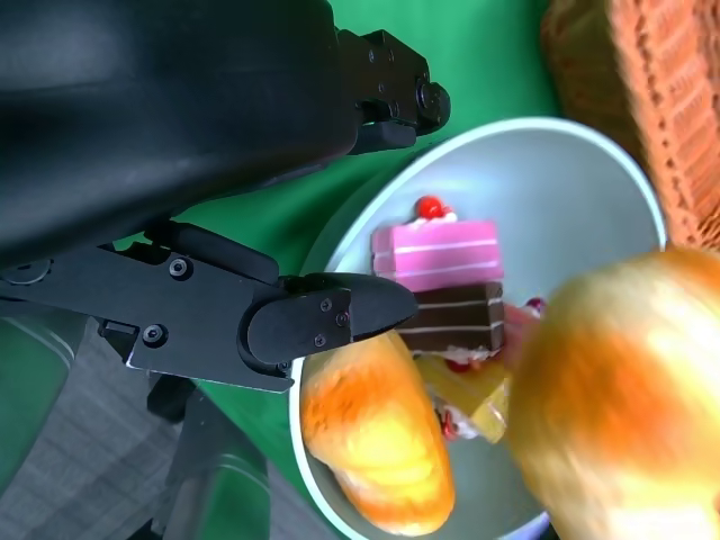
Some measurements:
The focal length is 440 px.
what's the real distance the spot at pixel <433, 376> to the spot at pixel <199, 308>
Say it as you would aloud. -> sixteen centimetres
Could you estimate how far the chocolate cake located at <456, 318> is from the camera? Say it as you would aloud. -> twenty-two centimetres
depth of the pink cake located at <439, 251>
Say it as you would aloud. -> twenty-three centimetres
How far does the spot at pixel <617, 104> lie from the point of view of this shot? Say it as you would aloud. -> twenty-three centimetres
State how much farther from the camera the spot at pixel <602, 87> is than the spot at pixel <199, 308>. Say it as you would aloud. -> thirteen centimetres
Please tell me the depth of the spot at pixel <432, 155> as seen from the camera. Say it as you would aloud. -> fifteen centimetres
